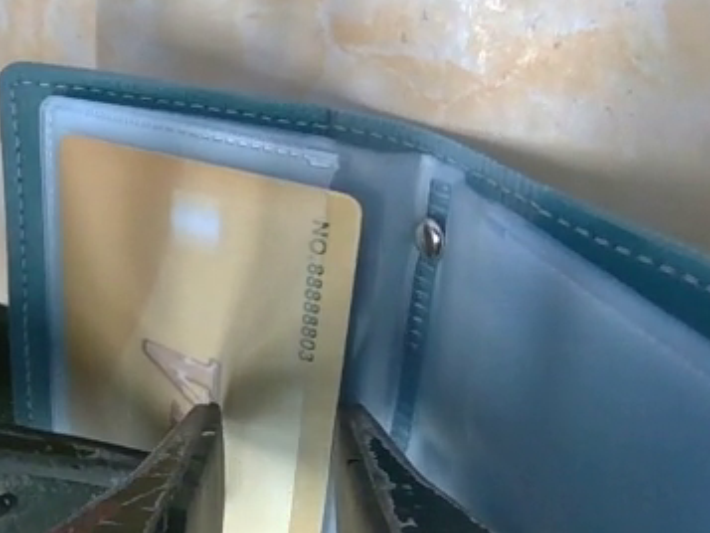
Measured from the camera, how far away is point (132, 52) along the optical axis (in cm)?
17.0

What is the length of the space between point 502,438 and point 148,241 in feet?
0.213

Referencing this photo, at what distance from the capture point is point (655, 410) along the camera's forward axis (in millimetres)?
108

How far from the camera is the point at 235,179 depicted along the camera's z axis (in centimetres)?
13.3

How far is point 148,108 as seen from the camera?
136 mm

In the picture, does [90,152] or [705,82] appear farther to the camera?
[90,152]

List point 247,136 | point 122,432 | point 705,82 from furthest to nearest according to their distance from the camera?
point 122,432 > point 247,136 > point 705,82

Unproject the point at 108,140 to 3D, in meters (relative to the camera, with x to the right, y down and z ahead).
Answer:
(-0.040, -0.020, 0.136)

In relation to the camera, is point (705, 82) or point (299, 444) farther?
point (299, 444)

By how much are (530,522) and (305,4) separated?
0.292 ft

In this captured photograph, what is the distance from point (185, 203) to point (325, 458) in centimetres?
5.0

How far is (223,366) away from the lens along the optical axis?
5.76 inches

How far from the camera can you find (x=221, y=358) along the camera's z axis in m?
0.146

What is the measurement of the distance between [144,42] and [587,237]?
96 millimetres

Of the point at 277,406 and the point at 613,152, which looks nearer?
the point at 613,152

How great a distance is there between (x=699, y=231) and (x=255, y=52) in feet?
0.259

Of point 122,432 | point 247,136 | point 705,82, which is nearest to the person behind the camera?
point 705,82

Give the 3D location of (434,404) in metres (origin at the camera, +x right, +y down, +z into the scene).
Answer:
(0.013, 0.023, 0.142)

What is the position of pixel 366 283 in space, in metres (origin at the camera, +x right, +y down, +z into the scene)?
(0.002, 0.003, 0.137)

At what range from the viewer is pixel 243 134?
13.1 centimetres

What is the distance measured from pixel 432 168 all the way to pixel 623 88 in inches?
1.16

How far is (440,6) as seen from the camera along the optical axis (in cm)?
12.7

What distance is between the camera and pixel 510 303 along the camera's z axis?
125mm
